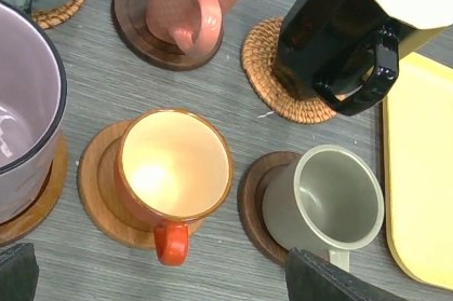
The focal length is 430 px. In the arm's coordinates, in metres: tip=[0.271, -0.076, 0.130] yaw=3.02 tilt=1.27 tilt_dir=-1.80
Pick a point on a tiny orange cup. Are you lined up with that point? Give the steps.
Tiny orange cup: pixel (174, 164)
Where the gripper would land, going straight down: (96, 299)
Error right in the image ≈ 0.025 m
Error up in the image ≈ 0.064 m
Image right, in the arm's axes = (cos(yaw), sin(yaw)) = (cos(3.02), sin(3.02)) = (-0.993, 0.121)
Image up, in the arm's axes = (-sin(yaw), cos(yaw)) = (-0.121, -0.993)
Move = error right * image right + error up * image up = 0.025 * (-0.993, 0.121) + 0.064 * (-0.121, -0.993) = (-0.033, -0.061) m
Target = tip + move = (0.271, -0.076) + (-0.033, -0.061) = (0.238, -0.137) m
Length of the move = sqrt((-0.033)^2 + (-0.061)^2) = 0.069 m
Lined up (within 0.02 m)? 0.069 >= 0.02, so no
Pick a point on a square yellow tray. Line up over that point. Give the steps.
Square yellow tray: pixel (445, 119)
Where the gripper would land, going straight down: (96, 299)
Error right in the image ≈ 0.319 m
Error up in the image ≈ 0.184 m
Image right, in the arm's axes = (cos(yaw), sin(yaw)) = (cos(3.02), sin(3.02)) = (-0.993, 0.121)
Image up, in the arm's axes = (-sin(yaw), cos(yaw)) = (-0.121, -0.993)
Move = error right * image right + error up * image up = 0.319 * (-0.993, 0.121) + 0.184 * (-0.121, -0.993) = (-0.339, -0.144) m
Target = tip + move = (0.271, -0.076) + (-0.339, -0.144) = (-0.068, -0.220) m
Length of the move = sqrt((-0.339)^2 + (-0.144)^2) = 0.368 m
Already lined up (within 0.02 m)? 0.368 >= 0.02, so no
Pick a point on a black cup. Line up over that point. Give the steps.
Black cup: pixel (341, 48)
Where the gripper would land, going straight down: (96, 299)
Error right in the image ≈ 0.132 m
Error up in the image ≈ 0.155 m
Image right, in the arm's axes = (cos(yaw), sin(yaw)) = (cos(3.02), sin(3.02)) = (-0.993, 0.121)
Image up, in the arm's axes = (-sin(yaw), cos(yaw)) = (-0.121, -0.993)
Move = error right * image right + error up * image up = 0.132 * (-0.993, 0.121) + 0.155 * (-0.121, -0.993) = (-0.150, -0.138) m
Target = tip + move = (0.271, -0.076) + (-0.150, -0.138) = (0.121, -0.214) m
Length of the move = sqrt((-0.150)^2 + (-0.138)^2) = 0.204 m
Already lined up (within 0.02 m)? 0.204 >= 0.02, so no
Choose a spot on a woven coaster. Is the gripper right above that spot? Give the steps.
Woven coaster: pixel (258, 51)
Where the gripper would land, going straight down: (96, 299)
Error right in the image ≈ 0.116 m
Error up in the image ≈ 0.204 m
Image right, in the arm's axes = (cos(yaw), sin(yaw)) = (cos(3.02), sin(3.02)) = (-0.993, 0.121)
Image up, in the arm's axes = (-sin(yaw), cos(yaw)) = (-0.121, -0.993)
Move = error right * image right + error up * image up = 0.116 * (-0.993, 0.121) + 0.204 * (-0.121, -0.993) = (-0.140, -0.189) m
Target = tip + move = (0.271, -0.076) + (-0.140, -0.189) = (0.131, -0.265) m
Length of the move = sqrt((-0.140)^2 + (-0.189)^2) = 0.235 m
Lined up (within 0.02 m)? 0.235 >= 0.02, so no
